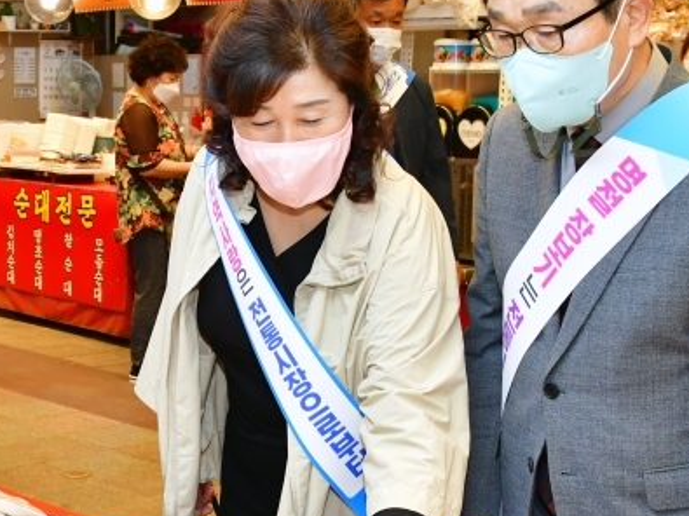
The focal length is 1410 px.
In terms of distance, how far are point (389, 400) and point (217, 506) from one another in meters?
0.59

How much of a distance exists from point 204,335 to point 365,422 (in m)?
0.37

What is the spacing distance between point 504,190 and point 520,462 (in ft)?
1.50

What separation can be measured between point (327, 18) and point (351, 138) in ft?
0.66

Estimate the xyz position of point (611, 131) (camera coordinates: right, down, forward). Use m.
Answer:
(0.41, -0.19, 2.26)

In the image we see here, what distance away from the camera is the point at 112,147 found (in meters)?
9.62

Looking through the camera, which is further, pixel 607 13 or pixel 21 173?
pixel 21 173

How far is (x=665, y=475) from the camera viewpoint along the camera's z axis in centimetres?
215

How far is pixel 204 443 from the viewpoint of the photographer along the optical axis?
2562mm

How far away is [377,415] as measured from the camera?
7.33 feet

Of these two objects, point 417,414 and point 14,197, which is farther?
point 14,197

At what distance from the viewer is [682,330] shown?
213 cm

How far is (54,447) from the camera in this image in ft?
21.5

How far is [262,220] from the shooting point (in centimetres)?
247

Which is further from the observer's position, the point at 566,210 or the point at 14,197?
the point at 14,197

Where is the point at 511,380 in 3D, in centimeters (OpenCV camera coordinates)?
(27, 20, 232)

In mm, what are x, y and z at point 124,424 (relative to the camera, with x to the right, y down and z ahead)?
(-1106, 841, 7053)

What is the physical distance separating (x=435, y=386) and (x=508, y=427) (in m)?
0.18

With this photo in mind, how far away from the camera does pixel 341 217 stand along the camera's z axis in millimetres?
2328

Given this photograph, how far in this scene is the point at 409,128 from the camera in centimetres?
495

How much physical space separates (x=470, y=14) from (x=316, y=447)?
4.95 meters
